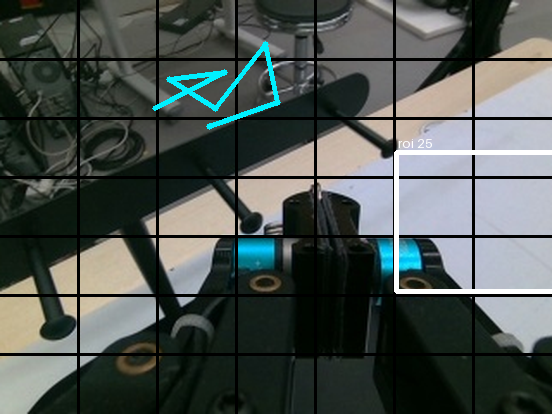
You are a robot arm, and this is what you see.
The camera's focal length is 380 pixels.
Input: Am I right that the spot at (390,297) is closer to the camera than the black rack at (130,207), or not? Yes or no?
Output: Yes
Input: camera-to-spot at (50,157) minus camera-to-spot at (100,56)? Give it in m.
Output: Roughly -0.382m
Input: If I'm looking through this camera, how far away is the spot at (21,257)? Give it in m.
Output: Roughly 0.129m
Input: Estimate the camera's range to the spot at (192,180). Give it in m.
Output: Roughly 0.153m
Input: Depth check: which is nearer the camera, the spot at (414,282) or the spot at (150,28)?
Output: The spot at (414,282)
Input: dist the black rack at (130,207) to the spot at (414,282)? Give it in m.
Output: Roughly 0.110m
